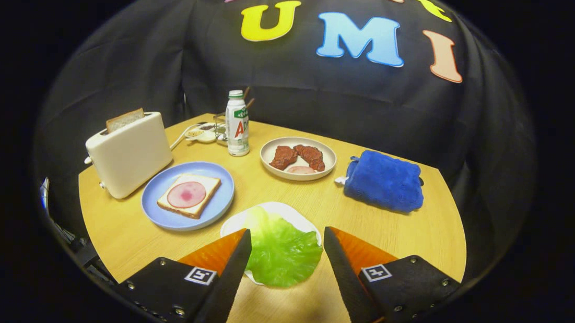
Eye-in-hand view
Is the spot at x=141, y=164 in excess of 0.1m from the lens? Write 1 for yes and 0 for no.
1
